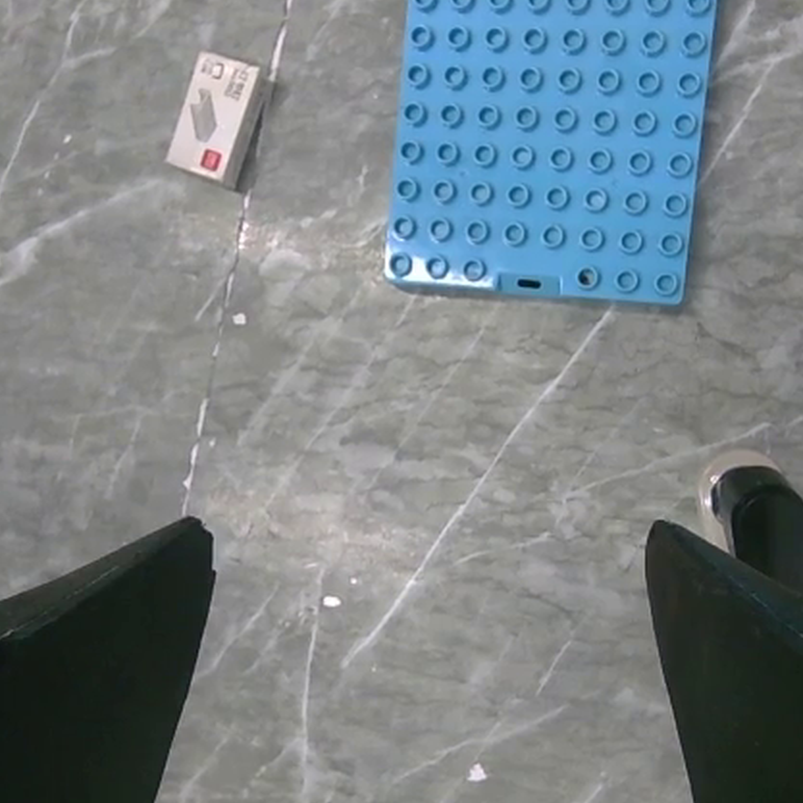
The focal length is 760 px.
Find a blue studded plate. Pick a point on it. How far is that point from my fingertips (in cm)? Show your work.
Where the fingertips would meet: at (426, 534), depth ≈ 14.9 cm
Blue studded plate: at (551, 116), depth ≈ 31.3 cm
Ahead = object depth - fingertip depth = 31.3 - 14.9 = 16.4 cm
Right of the fingertips ≈ 4.6 cm
Down from the fingertips ≈ -15.3 cm
Straight-line distance = √(ahead² + right² + down²) = √(16.4² + 4.6² + (-15.3)²) = 22.9 cm
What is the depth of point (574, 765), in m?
0.350
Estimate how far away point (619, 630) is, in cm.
34.2
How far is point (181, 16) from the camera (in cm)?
35.8
